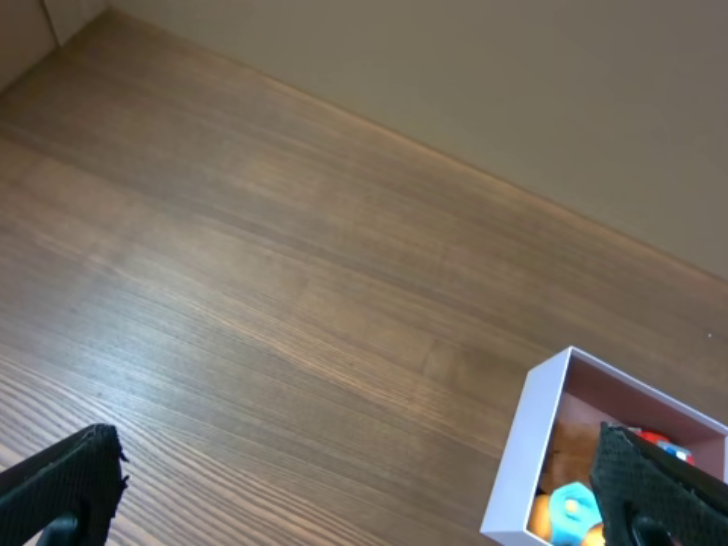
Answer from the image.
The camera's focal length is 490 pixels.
Measured from the camera, the surface at column 426, row 393 is 0.550 m away.
In camera coordinates, the surface at column 178, row 439 has a depth of 0.478 m.
The distance separating the surface at column 367, row 67 and the surface at column 695, row 375 is roughly 0.593 m.
